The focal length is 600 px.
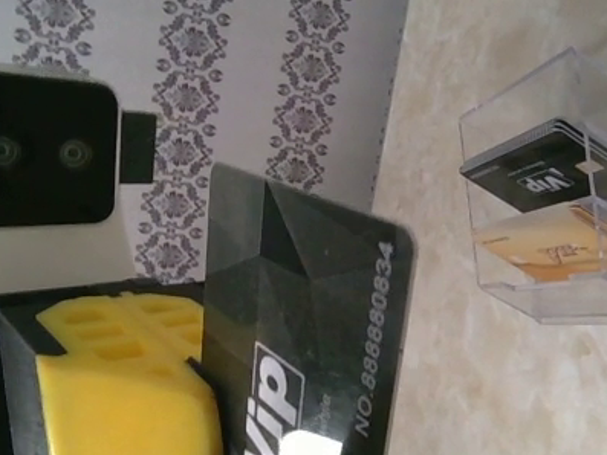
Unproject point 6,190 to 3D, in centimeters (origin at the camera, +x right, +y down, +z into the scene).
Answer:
(-7.9, -1.0, 17.1)

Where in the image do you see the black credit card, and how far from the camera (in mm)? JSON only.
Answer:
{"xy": [305, 373], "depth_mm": 92}

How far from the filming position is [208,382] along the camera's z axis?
11.9cm

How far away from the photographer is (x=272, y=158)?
71.9 centimetres

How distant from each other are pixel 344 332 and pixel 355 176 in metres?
0.67

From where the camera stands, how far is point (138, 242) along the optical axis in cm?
70.0

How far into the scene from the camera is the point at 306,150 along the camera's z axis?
2.381 feet

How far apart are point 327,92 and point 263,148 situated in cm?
10.1

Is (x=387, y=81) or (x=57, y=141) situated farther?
(x=387, y=81)

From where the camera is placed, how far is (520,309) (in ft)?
1.21

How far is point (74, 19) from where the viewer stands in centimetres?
65.0

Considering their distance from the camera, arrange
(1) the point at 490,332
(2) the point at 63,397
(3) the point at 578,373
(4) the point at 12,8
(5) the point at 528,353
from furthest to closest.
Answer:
(4) the point at 12,8 → (1) the point at 490,332 → (5) the point at 528,353 → (3) the point at 578,373 → (2) the point at 63,397

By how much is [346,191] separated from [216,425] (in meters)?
0.64

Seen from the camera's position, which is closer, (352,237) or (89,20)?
(352,237)

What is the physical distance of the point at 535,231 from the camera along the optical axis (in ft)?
0.93

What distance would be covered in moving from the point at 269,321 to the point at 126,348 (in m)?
0.05

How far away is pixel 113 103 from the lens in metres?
0.18

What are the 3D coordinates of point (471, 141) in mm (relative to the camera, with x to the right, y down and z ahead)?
(130, -67, 460)
